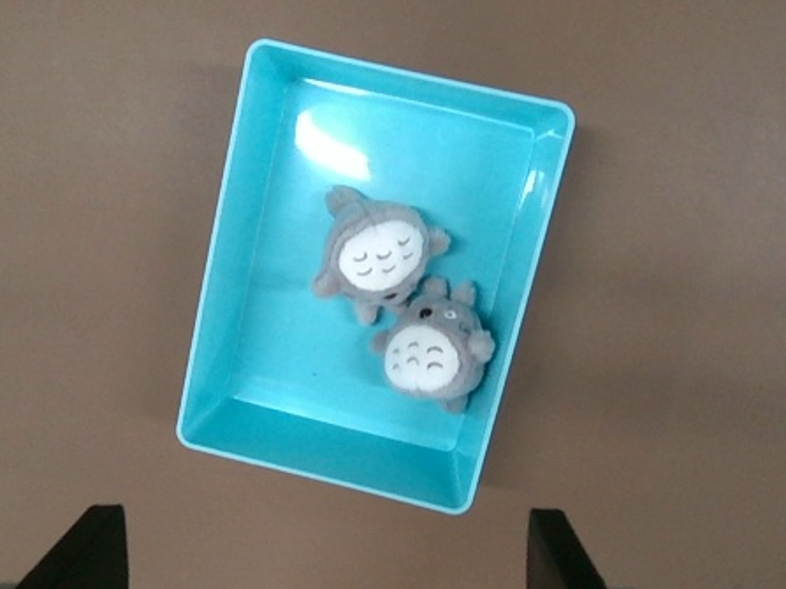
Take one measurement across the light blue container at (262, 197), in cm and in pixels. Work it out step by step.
Real span ≈ 25.1 cm
Opposite edges: (209, 245), (525, 312)
Apparent span = sqrt((525 - 209)^2 + (312 - 245)^2) = 323 px
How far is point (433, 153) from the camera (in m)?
0.591
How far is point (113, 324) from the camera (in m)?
0.636
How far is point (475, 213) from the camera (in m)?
0.597
